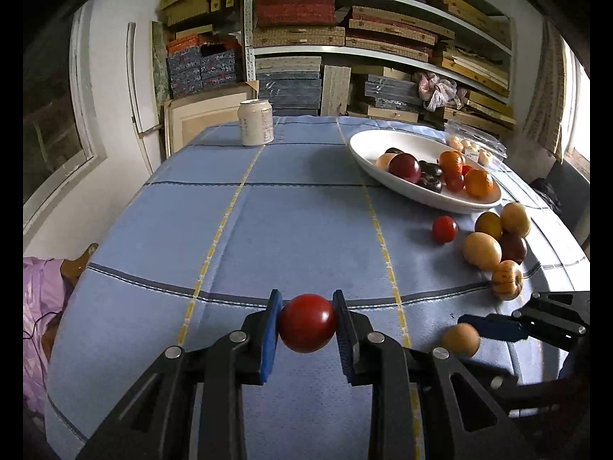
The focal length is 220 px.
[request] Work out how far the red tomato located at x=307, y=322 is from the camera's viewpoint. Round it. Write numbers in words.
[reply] Ten centimetres
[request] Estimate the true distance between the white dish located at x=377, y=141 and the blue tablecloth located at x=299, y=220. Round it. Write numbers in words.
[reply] Twenty-four centimetres
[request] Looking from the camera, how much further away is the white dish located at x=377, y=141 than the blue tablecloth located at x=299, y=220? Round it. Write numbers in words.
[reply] Thirteen centimetres
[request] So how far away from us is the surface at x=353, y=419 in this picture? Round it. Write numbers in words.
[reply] Nine centimetres
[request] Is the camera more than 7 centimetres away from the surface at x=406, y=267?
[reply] Yes
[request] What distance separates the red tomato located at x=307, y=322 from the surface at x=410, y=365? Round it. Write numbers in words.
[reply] Five centimetres
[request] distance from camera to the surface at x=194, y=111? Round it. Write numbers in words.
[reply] One hundred three centimetres
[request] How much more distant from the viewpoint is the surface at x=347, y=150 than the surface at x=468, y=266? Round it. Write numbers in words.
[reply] Nineteen centimetres
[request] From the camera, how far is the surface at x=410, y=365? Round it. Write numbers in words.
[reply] Six centimetres
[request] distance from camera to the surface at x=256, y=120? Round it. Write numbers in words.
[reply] Thirty-four centimetres
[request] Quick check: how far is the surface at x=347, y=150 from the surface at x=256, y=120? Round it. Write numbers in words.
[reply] Seventeen centimetres
